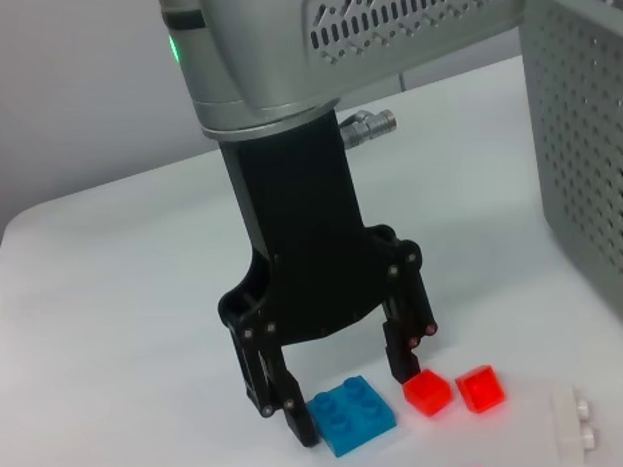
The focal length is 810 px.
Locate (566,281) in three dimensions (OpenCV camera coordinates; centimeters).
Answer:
(13.3, 2.5, 42.6)

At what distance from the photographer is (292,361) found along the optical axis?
0.43 metres

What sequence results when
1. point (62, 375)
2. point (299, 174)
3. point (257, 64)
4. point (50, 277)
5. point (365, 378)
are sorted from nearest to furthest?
point (257, 64) → point (299, 174) → point (365, 378) → point (62, 375) → point (50, 277)

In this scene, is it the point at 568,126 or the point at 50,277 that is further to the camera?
the point at 50,277

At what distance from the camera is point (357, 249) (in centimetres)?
33.3

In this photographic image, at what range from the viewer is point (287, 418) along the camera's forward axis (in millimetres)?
364

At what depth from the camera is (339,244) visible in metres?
0.33

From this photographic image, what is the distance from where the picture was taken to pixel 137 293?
20.49 inches

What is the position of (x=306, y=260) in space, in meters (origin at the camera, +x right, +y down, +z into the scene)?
(-0.002, 0.011, 0.327)

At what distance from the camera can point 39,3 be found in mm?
613

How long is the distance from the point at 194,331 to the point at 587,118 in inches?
9.73

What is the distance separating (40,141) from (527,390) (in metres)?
0.46

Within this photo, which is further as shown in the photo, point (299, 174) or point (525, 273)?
point (525, 273)

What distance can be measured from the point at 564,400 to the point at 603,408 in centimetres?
2.2

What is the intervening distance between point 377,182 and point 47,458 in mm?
275

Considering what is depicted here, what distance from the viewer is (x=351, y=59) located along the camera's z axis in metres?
0.28

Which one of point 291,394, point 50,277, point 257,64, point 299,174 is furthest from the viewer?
point 50,277

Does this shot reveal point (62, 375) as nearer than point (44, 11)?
Yes

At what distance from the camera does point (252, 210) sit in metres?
0.31

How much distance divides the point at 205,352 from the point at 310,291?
0.457 feet

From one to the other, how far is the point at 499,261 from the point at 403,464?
0.482 ft

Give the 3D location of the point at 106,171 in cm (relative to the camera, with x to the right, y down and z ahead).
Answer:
(-17.3, -5.2, 68.9)

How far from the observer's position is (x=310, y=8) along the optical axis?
0.26 meters
